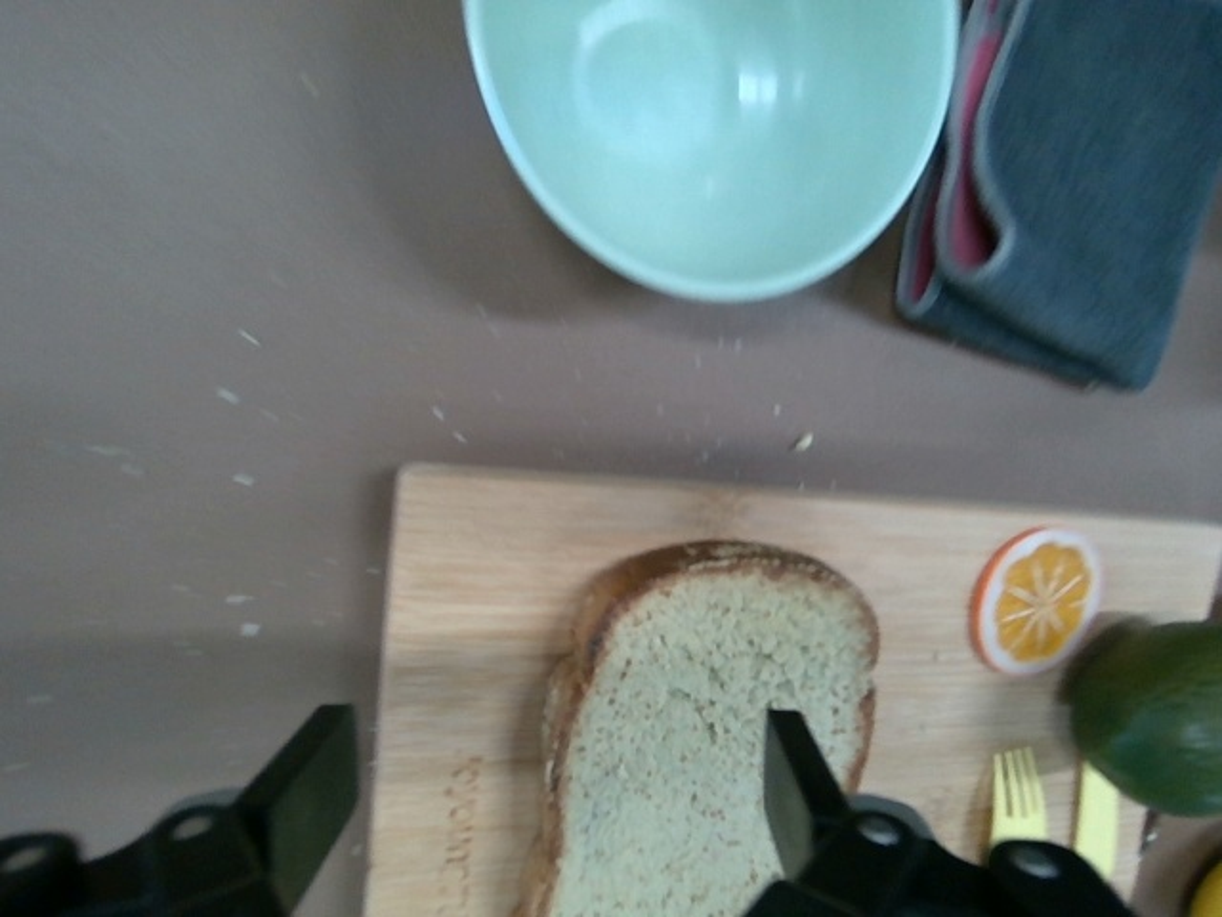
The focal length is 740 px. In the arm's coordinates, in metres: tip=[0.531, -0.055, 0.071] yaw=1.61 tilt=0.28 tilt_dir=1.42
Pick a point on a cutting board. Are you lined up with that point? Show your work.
Cutting board: pixel (459, 631)
Going straight down, the gripper lands at: (521, 627)
Offset right in the picture ≈ -0.019 m
Offset up in the picture ≈ 0.002 m
Picture right, in the arm's axes = (cos(yaw), sin(yaw)) = (cos(1.61), sin(1.61)) = (-0.039, 0.999)
Picture up, in the arm's axes = (-sin(yaw), cos(yaw)) = (-0.999, -0.039)
Move = offset right × picture right + offset up × picture up = -0.019 × (-0.039, 0.999) + 0.002 × (-0.999, -0.039) = (-0.001, -0.019) m
Target = tip + move = (0.531, -0.055) + (-0.001, -0.019) = (0.530, -0.074) m
Distance to move = √((-0.001)² + (-0.019)²) = 0.019 m
Lined up (within 0.02 m)? 0.019 < 0.02, so yes
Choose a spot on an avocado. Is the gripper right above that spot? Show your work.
Avocado: pixel (1156, 711)
Going straight down, the gripper lands at: (521, 627)
Offset right in the picture ≈ 0.209 m
Offset up in the picture ≈ -0.040 m
Picture right, in the arm's axes = (cos(yaw), sin(yaw)) = (cos(1.61), sin(1.61)) = (-0.039, 0.999)
Picture up, in the arm's axes = (-sin(yaw), cos(yaw)) = (-0.999, -0.039)
Move = offset right × picture right + offset up × picture up = 0.209 × (-0.039, 0.999) + (-0.040) × (-0.999, -0.039) = (0.032, 0.210) m
Target = tip + move = (0.531, -0.055) + (0.032, 0.210) = (0.563, 0.155) m
Distance to move = √(0.032² + 0.210²) = 0.212 m
Lined up (within 0.02 m)? 0.212 ≥ 0.02, so no
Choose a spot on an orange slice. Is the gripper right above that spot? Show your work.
Orange slice: pixel (1035, 598)
Going straight down, the gripper lands at: (521, 627)
Offset right in the picture ≈ 0.192 m
Offset up in the picture ≈ -0.012 m (measured parallel to the ground, though from here the point appears above the landing spot)
Picture right, in the arm's axes = (cos(yaw), sin(yaw)) = (cos(1.61), sin(1.61)) = (-0.039, 0.999)
Picture up, in the arm's axes = (-sin(yaw), cos(yaw)) = (-0.999, -0.039)
Move = offset right × picture right + offset up × picture up = 0.192 × (-0.039, 0.999) + (-0.012) × (-0.999, -0.039) = (0.005, 0.192) m
Target = tip + move = (0.531, -0.055) + (0.005, 0.192) = (0.536, 0.137) m
Distance to move = √(0.005² + 0.192²) = 0.192 m
Lined up (within 0.02 m)? 0.192 ≥ 0.02, so no
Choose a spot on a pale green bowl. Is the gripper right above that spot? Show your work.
Pale green bowl: pixel (713, 134)
Going straight down, the gripper lands at: (521, 627)
Offset right in the picture ≈ 0.058 m
Offset up in the picture ≈ 0.143 m
Picture right, in the arm's axes = (cos(yaw), sin(yaw)) = (cos(1.61), sin(1.61)) = (-0.039, 0.999)
Picture up, in the arm's axes = (-sin(yaw), cos(yaw)) = (-0.999, -0.039)
Move = offset right × picture right + offset up × picture up = 0.058 × (-0.039, 0.999) + 0.143 × (-0.999, -0.039) = (-0.145, 0.052) m
Target = tip + move = (0.531, -0.055) + (-0.145, 0.052) = (0.386, -0.003) m
Distance to move = √((-0.145)² + 0.052²) = 0.154 m
Lined up (within 0.02 m)? 0.154 ≥ 0.02, so no
